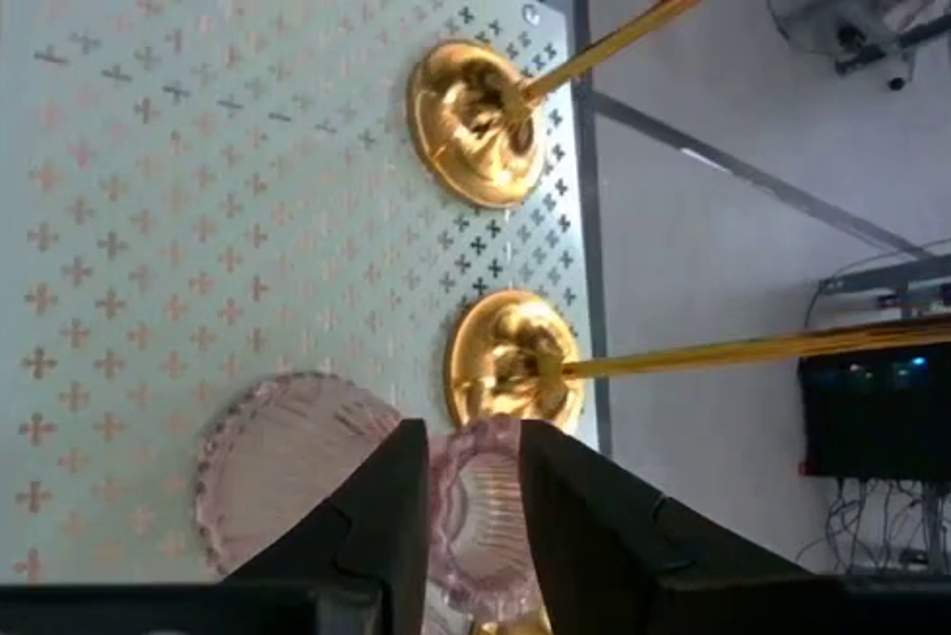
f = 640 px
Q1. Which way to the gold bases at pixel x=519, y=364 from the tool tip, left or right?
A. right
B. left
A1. A. right

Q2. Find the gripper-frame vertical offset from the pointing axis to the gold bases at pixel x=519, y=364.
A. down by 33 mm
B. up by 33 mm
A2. A. down by 33 mm

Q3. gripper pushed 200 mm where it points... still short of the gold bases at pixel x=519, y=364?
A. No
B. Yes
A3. A. No

